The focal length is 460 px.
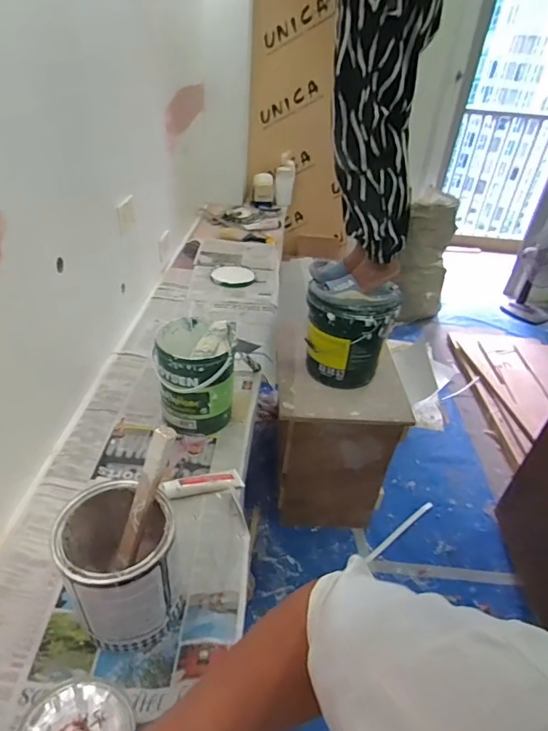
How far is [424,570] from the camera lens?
6.092 ft

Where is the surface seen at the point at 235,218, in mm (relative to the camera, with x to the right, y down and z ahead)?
(-202, -763, 2448)

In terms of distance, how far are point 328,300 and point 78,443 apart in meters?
0.898

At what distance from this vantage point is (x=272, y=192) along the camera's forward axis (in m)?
2.654

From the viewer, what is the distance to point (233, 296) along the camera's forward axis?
1.695 meters

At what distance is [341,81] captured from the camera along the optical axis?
1.162 metres

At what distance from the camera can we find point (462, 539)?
2001 millimetres

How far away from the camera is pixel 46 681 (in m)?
0.624

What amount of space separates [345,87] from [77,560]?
1185mm

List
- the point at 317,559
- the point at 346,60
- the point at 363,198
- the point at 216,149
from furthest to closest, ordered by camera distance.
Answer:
the point at 216,149
the point at 317,559
the point at 363,198
the point at 346,60

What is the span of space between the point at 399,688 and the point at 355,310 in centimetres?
135.8

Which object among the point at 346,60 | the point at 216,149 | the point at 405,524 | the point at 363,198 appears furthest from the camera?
the point at 216,149

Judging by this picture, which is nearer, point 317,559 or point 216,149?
point 317,559

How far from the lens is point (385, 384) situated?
1.735 metres

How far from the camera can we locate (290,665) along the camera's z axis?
354mm

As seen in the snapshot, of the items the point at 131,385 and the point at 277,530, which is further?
the point at 277,530

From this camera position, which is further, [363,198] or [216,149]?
[216,149]

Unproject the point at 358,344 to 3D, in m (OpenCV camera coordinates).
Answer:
(0.289, -0.071, 1.599)

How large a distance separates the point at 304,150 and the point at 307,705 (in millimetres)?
2704

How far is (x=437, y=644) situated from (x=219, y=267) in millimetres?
1775

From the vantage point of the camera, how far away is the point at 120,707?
1.974ft

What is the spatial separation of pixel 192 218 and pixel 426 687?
259.3cm

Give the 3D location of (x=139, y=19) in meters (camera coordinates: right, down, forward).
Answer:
(-0.381, -0.969, 1.344)
